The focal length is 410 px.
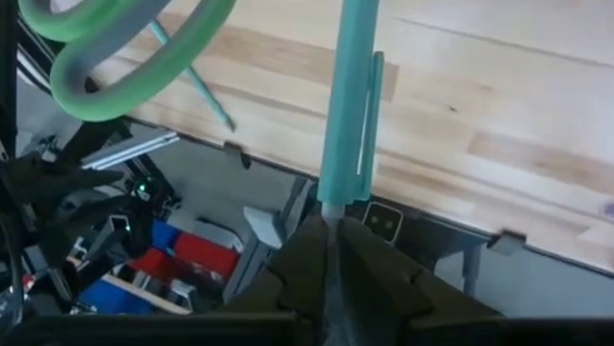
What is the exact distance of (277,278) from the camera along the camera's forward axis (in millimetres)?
71

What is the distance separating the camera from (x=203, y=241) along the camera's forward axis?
10.095 feet

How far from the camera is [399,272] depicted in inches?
2.91

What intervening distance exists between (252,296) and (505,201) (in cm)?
41.4

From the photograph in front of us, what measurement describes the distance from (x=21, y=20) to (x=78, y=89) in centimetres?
42.1

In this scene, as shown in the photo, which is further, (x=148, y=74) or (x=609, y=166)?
(x=609, y=166)

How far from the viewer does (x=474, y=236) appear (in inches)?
20.19

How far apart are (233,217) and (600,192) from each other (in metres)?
3.131

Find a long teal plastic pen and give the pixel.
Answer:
[348,72]

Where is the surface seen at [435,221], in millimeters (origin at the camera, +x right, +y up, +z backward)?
(161, -60, -520)

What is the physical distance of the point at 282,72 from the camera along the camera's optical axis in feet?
1.228

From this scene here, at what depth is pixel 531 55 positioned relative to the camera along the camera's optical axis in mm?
264

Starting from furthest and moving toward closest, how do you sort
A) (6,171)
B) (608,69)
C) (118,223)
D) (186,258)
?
(186,258), (118,223), (6,171), (608,69)

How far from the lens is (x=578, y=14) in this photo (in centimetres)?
23.0

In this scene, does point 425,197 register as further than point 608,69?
Yes

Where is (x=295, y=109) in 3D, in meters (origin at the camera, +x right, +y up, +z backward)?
(-0.013, 0.066, -0.421)

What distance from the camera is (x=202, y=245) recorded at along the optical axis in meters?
3.058

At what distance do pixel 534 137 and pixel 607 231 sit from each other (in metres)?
0.155
